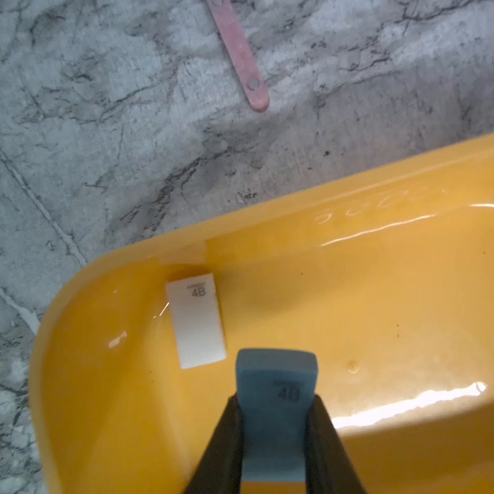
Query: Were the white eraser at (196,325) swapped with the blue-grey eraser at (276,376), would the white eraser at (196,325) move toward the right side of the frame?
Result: yes
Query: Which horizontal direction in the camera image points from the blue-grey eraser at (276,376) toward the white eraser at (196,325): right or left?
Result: left
